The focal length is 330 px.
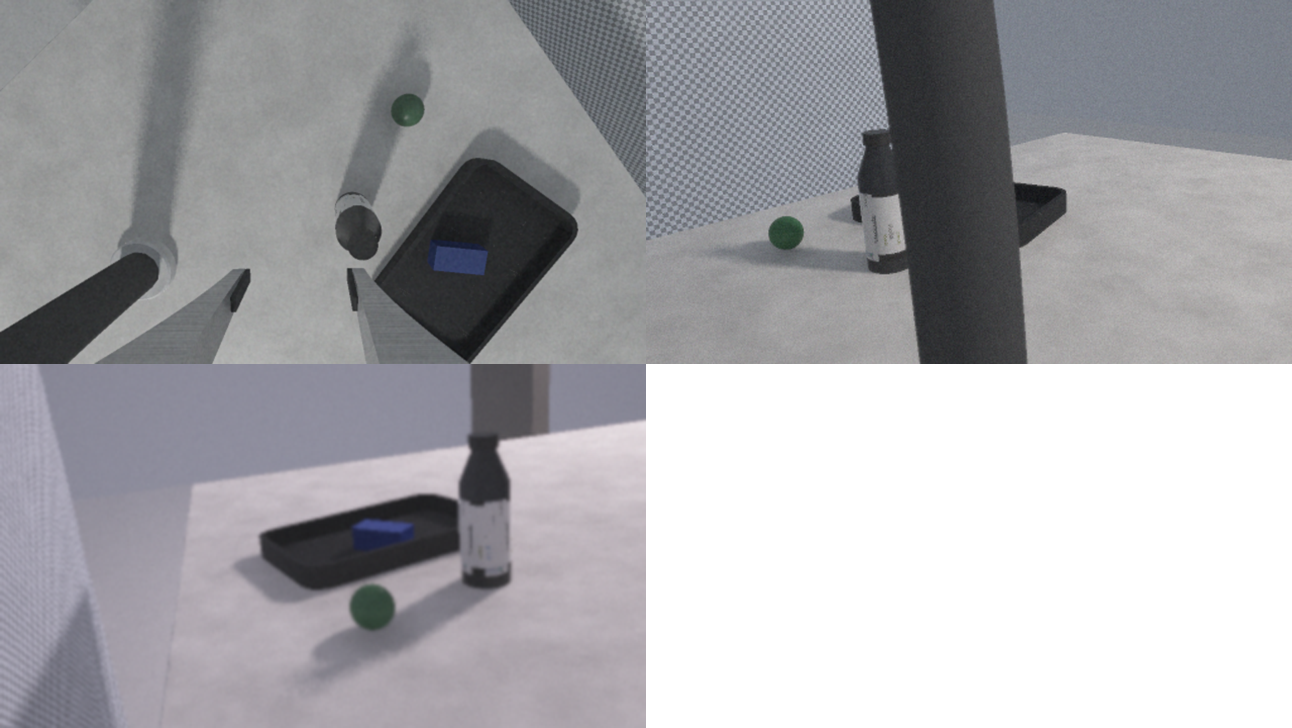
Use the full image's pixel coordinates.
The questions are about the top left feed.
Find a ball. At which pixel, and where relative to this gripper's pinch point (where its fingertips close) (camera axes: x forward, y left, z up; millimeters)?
(408, 110), offset (259, -117, 130)

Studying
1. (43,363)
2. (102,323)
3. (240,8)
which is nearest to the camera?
(43,363)

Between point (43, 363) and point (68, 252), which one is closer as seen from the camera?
point (43, 363)

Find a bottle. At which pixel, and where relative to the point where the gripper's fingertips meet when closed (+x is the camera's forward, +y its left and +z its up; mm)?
(356,225), offset (187, -46, -3)

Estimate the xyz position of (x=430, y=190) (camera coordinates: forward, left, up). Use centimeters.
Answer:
(46.4, -15.2, -1.2)

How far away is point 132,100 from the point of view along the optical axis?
45.5cm

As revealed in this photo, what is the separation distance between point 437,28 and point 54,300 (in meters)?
0.54

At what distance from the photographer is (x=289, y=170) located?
18.28 inches

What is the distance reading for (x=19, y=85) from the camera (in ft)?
1.49

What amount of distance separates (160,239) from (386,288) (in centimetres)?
34.3

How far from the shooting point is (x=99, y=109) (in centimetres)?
45.8

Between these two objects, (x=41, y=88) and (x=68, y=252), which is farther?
(x=68, y=252)

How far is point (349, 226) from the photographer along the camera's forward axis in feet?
1.12

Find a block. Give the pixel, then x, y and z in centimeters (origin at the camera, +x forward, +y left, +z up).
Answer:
[457,257], at (44.4, -18.3, -10.2)

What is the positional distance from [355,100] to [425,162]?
132mm

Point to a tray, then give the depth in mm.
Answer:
(491, 223), 466 mm

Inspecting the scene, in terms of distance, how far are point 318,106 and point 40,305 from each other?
0.52 m

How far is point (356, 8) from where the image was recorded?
43.1cm

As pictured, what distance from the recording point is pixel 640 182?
0.84 meters

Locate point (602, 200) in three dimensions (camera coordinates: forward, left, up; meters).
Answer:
(0.461, -0.393, -0.025)

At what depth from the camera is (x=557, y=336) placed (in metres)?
0.49
